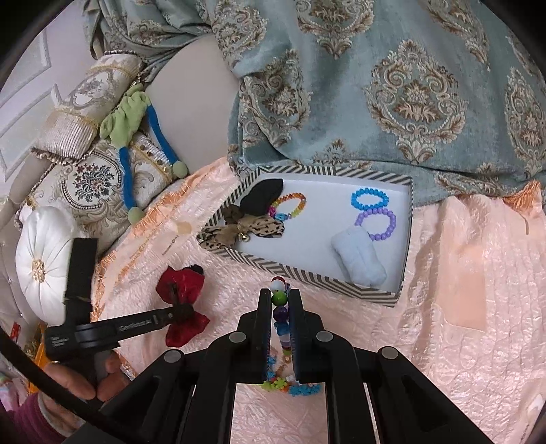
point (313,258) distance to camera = 29.5 cm
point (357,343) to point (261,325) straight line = 16.1 cm
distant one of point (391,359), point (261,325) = Point (261,325)
